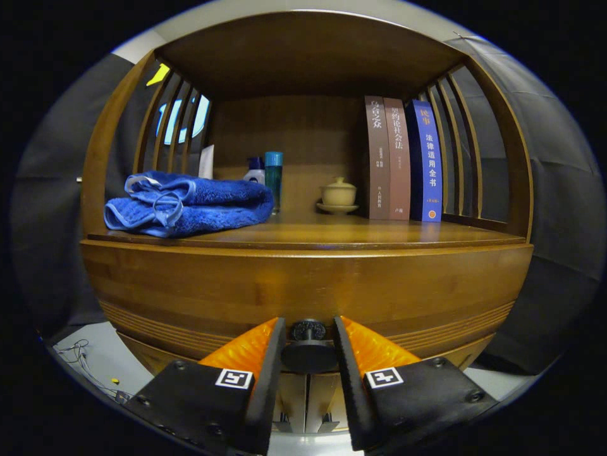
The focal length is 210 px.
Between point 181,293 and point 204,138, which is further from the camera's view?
point 204,138

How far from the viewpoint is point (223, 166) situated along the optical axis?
0.46m

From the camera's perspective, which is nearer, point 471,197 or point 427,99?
point 471,197

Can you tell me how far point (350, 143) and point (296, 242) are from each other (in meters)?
0.41

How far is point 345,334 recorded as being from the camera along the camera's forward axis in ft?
0.34

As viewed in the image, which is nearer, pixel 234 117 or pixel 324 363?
pixel 324 363

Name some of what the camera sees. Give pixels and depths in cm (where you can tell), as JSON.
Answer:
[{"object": "lidded cup", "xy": [338, 194], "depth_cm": 37.7}, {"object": "drawer knob", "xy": [308, 346], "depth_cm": 10.2}, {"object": "desk", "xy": [344, 236]}, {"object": "folded blue towel", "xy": [189, 202], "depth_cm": 16.5}]

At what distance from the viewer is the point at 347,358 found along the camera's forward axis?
8.0 cm

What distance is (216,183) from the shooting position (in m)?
0.20

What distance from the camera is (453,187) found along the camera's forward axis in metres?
0.30

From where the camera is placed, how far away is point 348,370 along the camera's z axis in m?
0.07

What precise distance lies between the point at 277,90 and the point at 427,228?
0.49 metres

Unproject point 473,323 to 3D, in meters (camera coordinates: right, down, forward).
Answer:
(0.166, 0.105, 0.128)

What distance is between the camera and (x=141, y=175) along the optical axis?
0.21 meters

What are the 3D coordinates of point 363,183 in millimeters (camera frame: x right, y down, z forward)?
(113, -96, 373)

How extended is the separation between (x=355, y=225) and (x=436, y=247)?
0.11 m

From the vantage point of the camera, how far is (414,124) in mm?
285

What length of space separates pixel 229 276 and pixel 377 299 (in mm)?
101
